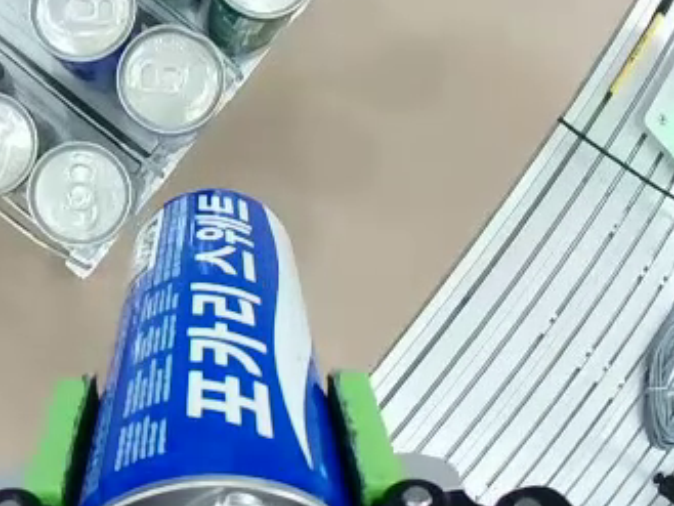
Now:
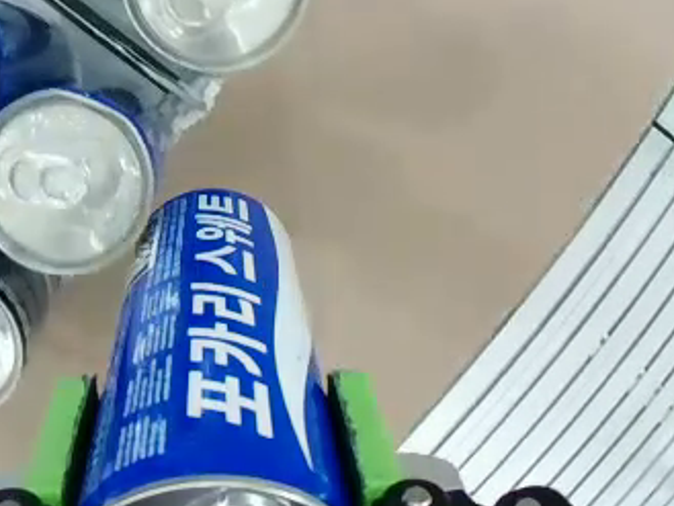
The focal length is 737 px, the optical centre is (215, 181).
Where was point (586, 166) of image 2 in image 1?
[515, 143]
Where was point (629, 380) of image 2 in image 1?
[578, 359]
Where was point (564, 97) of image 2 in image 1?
[495, 91]
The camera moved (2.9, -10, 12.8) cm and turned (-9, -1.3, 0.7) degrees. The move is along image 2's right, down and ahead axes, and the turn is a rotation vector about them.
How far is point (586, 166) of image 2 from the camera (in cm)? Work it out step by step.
Same point in image 1: (515, 143)
Lens distortion: too large to triangulate
Depth by eye ≈ 35.7 cm
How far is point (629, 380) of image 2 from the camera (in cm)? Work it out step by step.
Same point in image 1: (578, 359)
Lens distortion: too large to triangulate
Depth by eye ≈ 53.2 cm
